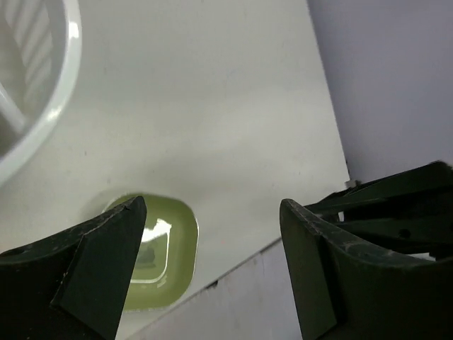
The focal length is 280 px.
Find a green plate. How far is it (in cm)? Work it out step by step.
Pixel: (163, 274)
Edges: (149, 195), (166, 305)
Size in the image = √((166 - 149)² + (305 - 195)²) = 111 px
True size ≈ 14.7 cm
Distance = focal length · true size / size in the image = 280 · 14.7 / 111 = 37.1 cm
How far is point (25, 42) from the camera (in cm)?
27.7
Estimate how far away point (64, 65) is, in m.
0.198
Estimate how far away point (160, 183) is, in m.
0.415
